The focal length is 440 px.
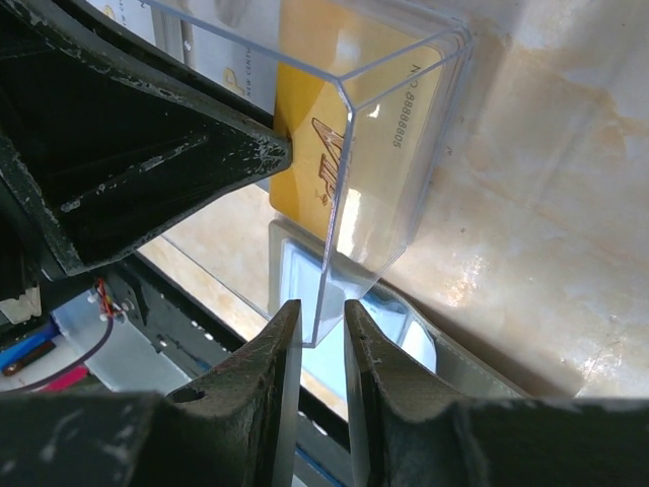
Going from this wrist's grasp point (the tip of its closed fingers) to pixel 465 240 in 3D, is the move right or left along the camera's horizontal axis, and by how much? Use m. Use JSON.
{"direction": "right", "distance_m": 0.053}

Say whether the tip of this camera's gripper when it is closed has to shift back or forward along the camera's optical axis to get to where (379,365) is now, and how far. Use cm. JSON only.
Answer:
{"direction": "back", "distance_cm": 6.0}

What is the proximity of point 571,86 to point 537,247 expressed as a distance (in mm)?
53

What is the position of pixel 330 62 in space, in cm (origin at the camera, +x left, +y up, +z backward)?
(-0.2, 5.4, -13.1)

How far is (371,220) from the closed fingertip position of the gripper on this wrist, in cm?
3.4

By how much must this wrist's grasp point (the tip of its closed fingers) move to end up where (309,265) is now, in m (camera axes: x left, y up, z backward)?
(0.007, 0.011, -0.068)

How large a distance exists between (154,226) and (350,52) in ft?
0.263

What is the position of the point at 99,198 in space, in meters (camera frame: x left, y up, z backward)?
(0.064, 0.013, -0.127)

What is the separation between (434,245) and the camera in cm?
17.3

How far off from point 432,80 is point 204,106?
2.52 inches

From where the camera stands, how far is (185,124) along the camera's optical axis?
0.126m

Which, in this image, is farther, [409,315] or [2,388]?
[2,388]

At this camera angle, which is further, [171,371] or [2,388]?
[2,388]

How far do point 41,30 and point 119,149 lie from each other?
3.4cm

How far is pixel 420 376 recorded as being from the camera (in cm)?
8.2

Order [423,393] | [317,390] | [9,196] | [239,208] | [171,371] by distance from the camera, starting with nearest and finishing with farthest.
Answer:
[423,393] → [9,196] → [239,208] → [317,390] → [171,371]

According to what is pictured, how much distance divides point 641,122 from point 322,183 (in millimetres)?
96

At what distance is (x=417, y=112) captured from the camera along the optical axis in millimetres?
125

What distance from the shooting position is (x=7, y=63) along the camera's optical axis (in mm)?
97

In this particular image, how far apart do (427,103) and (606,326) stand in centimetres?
9.5

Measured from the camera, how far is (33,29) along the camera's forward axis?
9.3cm

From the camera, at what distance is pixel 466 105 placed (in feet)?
0.443

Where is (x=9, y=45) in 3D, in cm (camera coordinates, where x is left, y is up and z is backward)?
(6.7, 4.3, -9.5)

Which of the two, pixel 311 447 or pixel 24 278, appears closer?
pixel 24 278

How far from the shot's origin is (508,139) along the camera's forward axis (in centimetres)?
13.2

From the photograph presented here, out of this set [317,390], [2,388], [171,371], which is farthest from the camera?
[2,388]

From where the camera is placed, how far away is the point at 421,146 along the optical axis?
138mm
